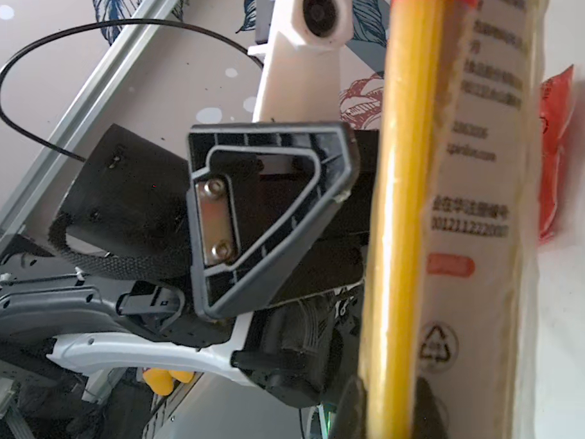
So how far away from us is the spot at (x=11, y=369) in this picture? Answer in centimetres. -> 45.0
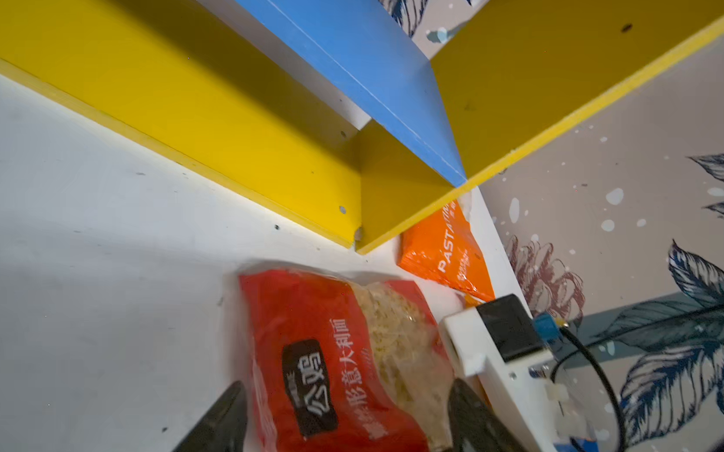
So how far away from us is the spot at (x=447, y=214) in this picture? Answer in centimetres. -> 46.4
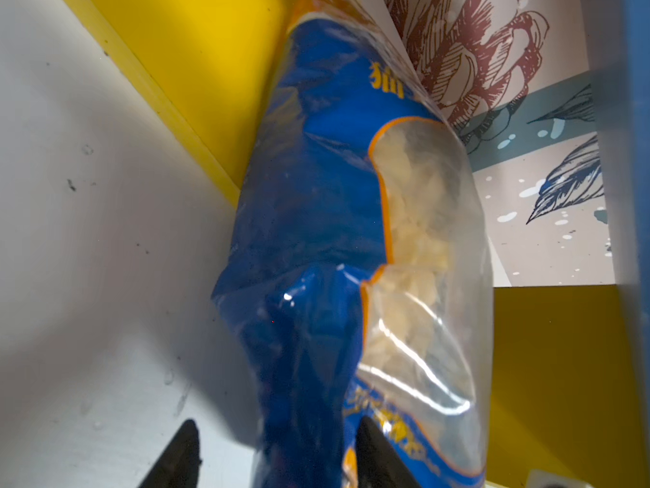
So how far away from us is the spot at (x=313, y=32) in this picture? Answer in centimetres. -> 16.2
